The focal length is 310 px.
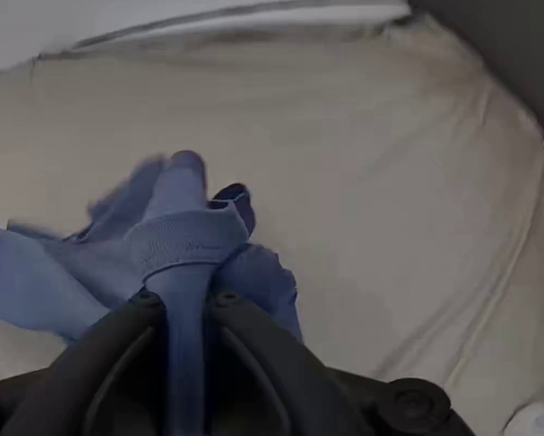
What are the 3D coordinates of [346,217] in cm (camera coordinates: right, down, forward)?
(10.3, 0.2, 42.6)

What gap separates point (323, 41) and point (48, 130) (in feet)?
2.371

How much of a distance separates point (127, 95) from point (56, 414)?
71.9cm

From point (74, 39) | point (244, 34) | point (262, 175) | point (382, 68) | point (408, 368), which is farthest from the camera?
point (74, 39)

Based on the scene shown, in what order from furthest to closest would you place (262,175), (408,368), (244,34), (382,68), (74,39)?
(74,39), (244,34), (382,68), (262,175), (408,368)

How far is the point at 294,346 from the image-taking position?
0.261 ft

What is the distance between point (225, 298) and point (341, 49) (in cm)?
73.7

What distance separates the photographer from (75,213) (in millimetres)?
437

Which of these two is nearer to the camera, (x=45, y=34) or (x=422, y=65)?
(x=422, y=65)

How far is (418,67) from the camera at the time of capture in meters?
0.619

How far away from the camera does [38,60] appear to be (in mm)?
813

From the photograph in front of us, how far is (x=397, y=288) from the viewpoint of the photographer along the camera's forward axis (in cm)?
36.9

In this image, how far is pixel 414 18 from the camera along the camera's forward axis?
0.769 m

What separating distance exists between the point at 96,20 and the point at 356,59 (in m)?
0.882

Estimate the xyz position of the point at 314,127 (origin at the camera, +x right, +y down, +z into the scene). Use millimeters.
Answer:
(78, -152, 524)

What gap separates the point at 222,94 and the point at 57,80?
0.576 m

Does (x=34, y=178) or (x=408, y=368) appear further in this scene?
(x=34, y=178)

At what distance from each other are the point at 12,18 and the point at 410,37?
1.368m

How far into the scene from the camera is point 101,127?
555 millimetres

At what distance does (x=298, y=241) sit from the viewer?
0.410 metres

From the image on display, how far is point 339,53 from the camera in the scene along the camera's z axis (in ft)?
2.167

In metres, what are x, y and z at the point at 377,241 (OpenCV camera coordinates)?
(0.140, 0.035, 0.404)
